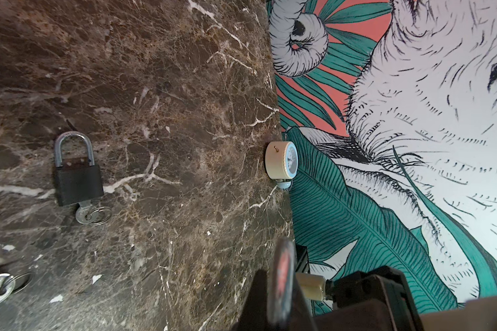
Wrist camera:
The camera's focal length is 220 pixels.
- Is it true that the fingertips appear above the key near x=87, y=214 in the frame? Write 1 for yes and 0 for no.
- 0
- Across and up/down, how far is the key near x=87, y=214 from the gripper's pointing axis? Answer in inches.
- left 6.5 in; down 2.0 in
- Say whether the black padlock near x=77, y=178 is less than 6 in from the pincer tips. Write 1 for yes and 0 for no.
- 0
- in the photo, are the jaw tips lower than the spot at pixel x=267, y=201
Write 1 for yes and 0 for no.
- 1
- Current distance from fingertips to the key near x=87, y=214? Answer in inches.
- ~7.8 in
